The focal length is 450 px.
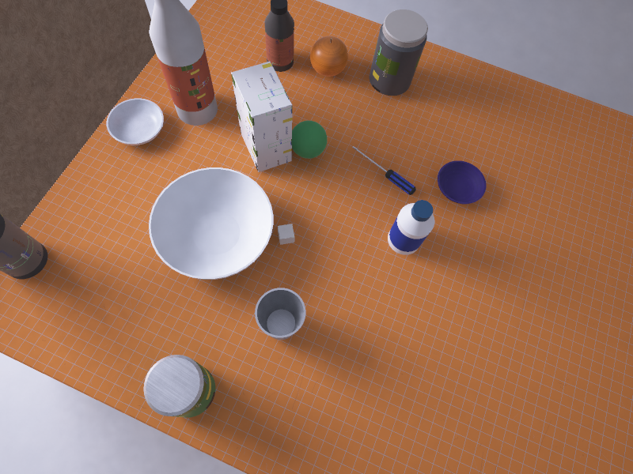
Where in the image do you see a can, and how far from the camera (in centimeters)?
(179, 387), 56.3 centimeters

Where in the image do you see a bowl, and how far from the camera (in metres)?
[135, 122], 0.835 metres

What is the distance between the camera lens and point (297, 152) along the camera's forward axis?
79.9 cm

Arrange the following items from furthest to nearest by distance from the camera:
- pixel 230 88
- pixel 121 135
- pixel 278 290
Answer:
pixel 230 88 → pixel 121 135 → pixel 278 290

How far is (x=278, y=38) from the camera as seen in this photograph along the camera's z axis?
827mm

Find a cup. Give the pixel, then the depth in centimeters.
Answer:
[280, 313], 71.3 centimeters

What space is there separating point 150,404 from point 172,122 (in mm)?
515

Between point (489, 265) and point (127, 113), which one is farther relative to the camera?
point (127, 113)

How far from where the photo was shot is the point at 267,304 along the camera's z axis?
67.4cm

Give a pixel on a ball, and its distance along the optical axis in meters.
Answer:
[308, 139], 0.775 meters

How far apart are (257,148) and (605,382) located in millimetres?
666

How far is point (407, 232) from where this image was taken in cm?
69.3

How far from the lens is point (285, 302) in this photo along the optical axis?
2.260 ft

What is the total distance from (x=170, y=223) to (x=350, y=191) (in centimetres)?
31.4

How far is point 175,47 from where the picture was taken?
2.203ft

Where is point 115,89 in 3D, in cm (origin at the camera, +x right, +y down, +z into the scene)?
(-56.3, -41.4, 126.6)

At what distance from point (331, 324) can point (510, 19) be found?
6.715 ft

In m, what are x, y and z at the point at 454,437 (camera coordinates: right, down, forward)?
(0.203, 0.294, 0.662)

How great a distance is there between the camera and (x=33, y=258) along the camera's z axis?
692 millimetres

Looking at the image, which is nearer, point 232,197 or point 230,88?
point 232,197

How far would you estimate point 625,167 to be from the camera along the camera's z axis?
0.866m
